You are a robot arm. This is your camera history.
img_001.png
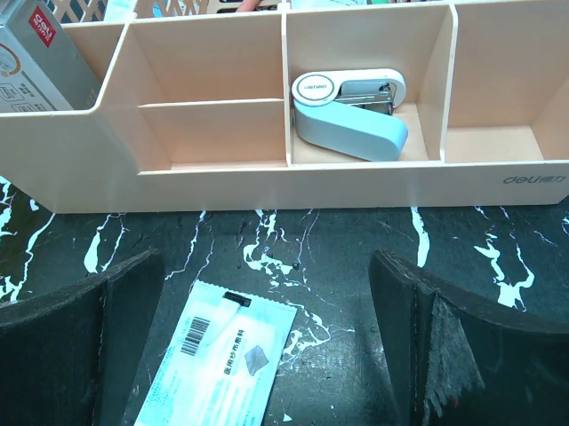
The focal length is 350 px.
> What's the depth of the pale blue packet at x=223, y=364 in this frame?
0.176 m
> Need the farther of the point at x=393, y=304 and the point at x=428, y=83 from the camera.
the point at x=428, y=83
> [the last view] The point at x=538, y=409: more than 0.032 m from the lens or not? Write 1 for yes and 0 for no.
1
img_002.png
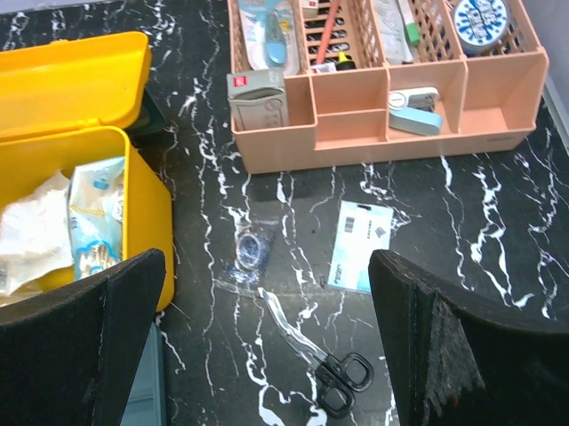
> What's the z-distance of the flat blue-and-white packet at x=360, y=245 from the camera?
0.383 m
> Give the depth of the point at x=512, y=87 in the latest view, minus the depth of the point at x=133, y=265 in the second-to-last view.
0.283 m
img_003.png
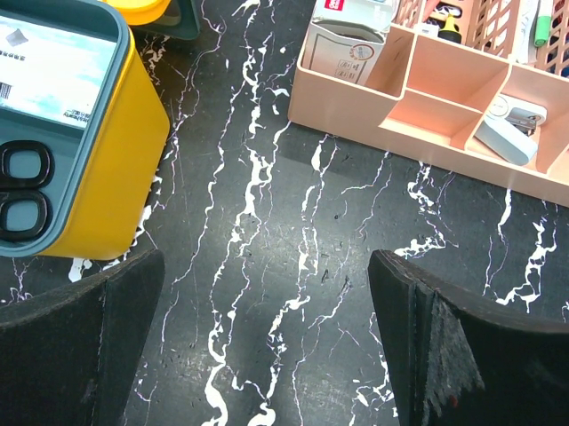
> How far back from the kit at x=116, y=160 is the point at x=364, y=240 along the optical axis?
0.098 m
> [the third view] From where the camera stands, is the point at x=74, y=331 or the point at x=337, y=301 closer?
the point at x=74, y=331
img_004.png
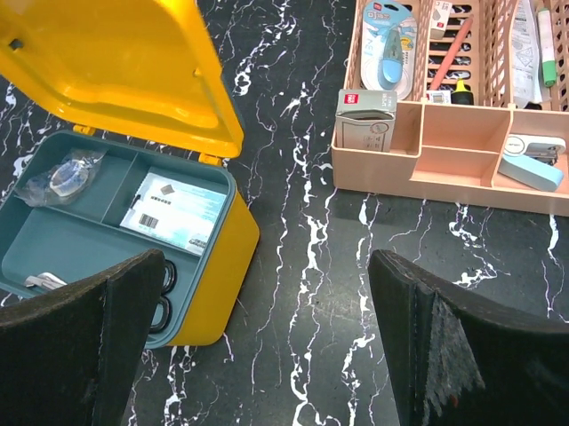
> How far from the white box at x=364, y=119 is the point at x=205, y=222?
0.176 m
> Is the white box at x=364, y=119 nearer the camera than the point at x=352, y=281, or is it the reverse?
the white box at x=364, y=119
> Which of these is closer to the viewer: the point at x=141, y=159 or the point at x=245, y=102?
the point at x=141, y=159
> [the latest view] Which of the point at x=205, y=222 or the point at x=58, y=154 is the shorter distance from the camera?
the point at x=205, y=222
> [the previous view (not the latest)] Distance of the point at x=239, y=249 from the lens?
0.320 m
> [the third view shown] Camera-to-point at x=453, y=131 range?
0.333 m
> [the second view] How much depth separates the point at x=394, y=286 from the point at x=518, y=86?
0.279 m
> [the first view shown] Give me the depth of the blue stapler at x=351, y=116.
0.184 m
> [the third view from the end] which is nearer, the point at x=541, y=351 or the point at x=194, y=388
the point at x=541, y=351
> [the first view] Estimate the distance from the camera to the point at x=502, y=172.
0.181 m
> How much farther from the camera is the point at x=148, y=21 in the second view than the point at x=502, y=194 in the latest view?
0.171 m
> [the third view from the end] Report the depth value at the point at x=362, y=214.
0.397 m
